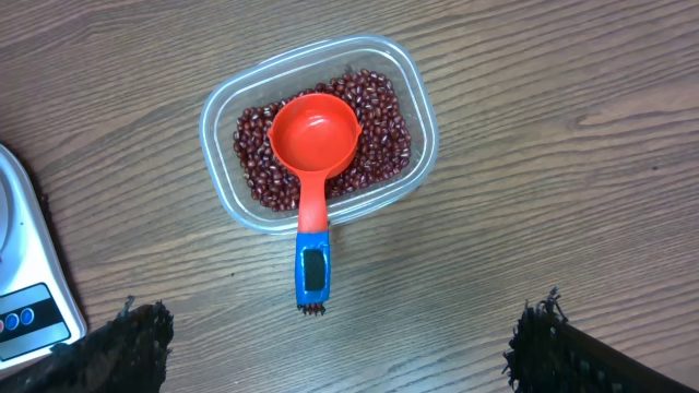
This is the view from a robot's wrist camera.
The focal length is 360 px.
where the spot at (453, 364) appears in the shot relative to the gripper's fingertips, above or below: below
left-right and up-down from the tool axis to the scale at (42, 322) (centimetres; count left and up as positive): +27, -16
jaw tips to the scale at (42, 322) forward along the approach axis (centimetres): 16
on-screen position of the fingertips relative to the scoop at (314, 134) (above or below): below
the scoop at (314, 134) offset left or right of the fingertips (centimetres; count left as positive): +3
